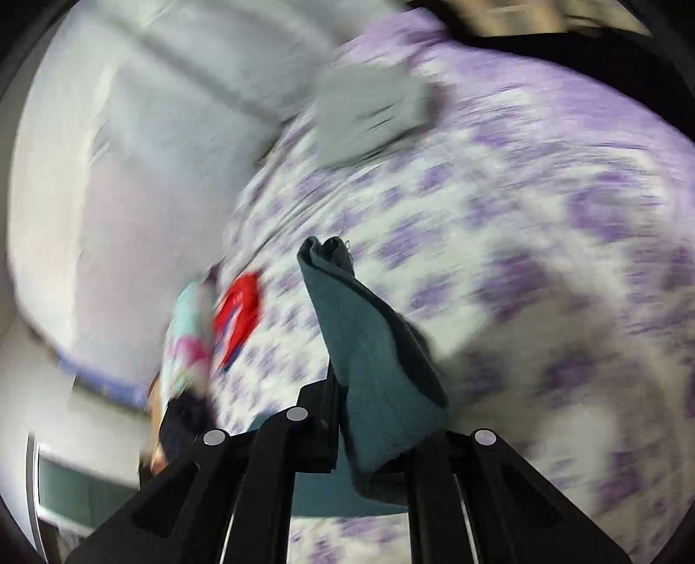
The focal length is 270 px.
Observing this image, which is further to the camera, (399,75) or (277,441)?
(399,75)

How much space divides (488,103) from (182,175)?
68.6 cm

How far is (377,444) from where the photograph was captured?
6.8cm

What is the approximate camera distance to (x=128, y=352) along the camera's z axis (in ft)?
3.036

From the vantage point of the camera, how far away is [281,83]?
0.432 metres

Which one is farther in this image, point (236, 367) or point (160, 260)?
point (160, 260)

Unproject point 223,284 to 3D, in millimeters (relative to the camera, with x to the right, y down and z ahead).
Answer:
(-390, -35, 773)

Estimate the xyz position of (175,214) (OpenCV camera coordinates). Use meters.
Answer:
(-0.497, -0.232, 0.625)

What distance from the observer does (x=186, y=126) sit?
44.5 centimetres

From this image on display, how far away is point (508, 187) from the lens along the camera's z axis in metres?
0.229

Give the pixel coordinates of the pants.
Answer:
(369,347)

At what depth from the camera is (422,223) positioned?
1.015 ft

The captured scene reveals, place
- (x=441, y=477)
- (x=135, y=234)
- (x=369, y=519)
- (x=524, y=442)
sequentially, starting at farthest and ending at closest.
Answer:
(x=135, y=234)
(x=369, y=519)
(x=524, y=442)
(x=441, y=477)

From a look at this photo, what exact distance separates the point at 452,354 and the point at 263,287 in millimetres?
475

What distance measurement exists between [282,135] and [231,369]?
0.574m

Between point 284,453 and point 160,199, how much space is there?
77.9cm

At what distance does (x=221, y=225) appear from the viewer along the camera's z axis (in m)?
0.708

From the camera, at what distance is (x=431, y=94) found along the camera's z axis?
1.099ft
